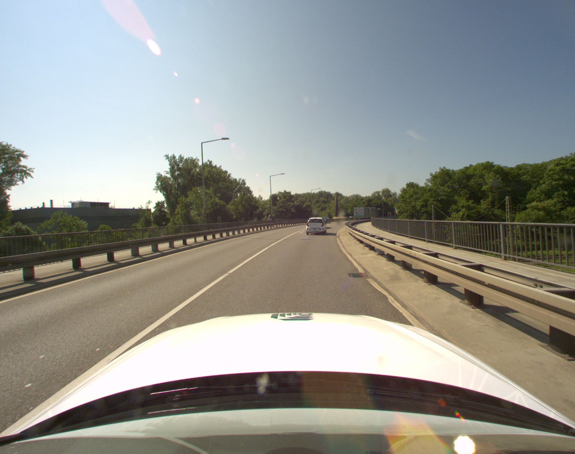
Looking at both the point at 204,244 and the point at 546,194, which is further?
the point at 546,194

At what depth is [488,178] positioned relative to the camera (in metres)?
73.2

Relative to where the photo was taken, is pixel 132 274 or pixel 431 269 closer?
pixel 431 269

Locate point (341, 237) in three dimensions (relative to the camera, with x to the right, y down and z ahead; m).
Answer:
(3.71, 0.67, 17.77)

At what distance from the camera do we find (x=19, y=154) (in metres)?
75.3

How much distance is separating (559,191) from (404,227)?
259 feet

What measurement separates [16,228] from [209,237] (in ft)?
222

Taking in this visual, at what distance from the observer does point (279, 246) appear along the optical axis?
13225mm

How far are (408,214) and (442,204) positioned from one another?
12.6m

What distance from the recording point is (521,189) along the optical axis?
75.3 metres

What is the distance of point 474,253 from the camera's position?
7.92 meters

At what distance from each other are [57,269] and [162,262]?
9.01 feet

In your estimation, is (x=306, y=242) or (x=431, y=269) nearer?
(x=431, y=269)

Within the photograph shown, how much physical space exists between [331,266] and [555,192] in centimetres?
8968

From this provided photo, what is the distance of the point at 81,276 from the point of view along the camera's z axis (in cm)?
694

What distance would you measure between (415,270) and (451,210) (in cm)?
7505

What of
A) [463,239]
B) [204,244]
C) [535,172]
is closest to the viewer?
[463,239]

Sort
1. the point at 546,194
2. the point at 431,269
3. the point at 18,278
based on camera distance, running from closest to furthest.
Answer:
the point at 431,269, the point at 18,278, the point at 546,194

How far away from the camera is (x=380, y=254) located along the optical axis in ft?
29.5

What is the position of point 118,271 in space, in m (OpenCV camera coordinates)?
(-4.92, 1.26, 7.53)

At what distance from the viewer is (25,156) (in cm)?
7669

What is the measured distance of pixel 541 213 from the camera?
5330 centimetres

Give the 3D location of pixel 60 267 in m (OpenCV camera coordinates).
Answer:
(-6.95, 1.20, 7.93)
